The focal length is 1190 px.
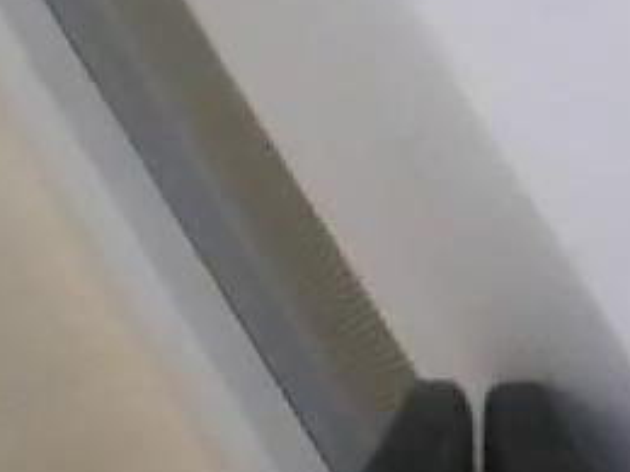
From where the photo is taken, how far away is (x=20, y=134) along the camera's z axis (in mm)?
365

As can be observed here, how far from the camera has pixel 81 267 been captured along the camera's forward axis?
14.12 inches

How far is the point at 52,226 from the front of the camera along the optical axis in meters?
0.360

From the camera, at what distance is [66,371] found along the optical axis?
13.80 inches
